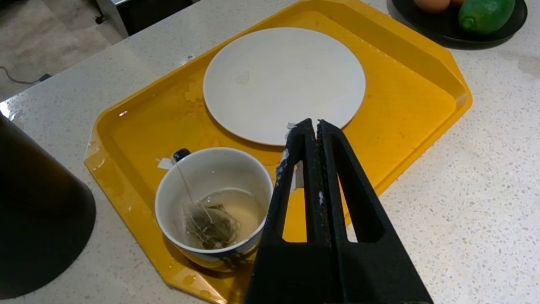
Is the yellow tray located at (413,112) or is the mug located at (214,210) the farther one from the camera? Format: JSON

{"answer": "yellow tray"}

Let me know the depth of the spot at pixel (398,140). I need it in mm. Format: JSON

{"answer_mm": 415}

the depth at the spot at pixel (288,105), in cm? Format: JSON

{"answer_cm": 44.2}

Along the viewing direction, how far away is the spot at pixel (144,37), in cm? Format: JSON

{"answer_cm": 53.8}

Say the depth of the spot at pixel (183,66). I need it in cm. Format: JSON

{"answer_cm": 47.7}

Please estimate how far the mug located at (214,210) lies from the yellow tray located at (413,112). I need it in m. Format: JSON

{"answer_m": 0.276}

